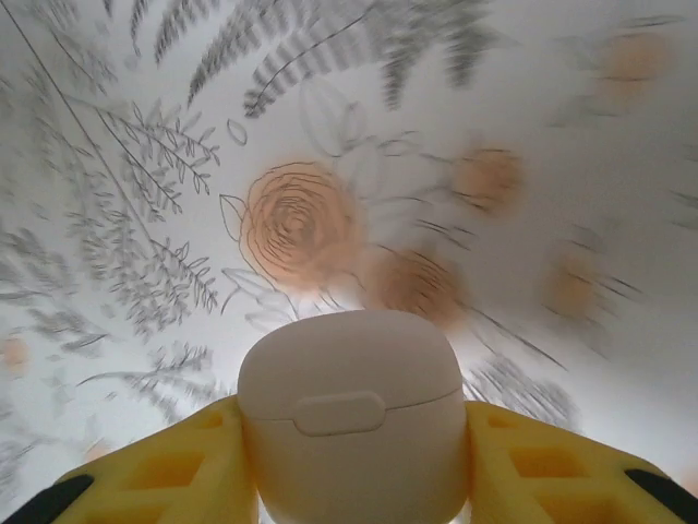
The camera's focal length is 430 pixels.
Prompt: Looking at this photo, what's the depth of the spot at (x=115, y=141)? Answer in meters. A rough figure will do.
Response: 0.15

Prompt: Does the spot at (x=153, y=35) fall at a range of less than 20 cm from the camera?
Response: yes

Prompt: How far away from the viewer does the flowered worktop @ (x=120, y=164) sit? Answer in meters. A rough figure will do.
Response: 0.15

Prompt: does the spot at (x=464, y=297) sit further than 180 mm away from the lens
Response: no

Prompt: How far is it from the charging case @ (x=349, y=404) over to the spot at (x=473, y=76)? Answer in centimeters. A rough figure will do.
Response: 9

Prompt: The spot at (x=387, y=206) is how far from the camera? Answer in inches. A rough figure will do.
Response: 5

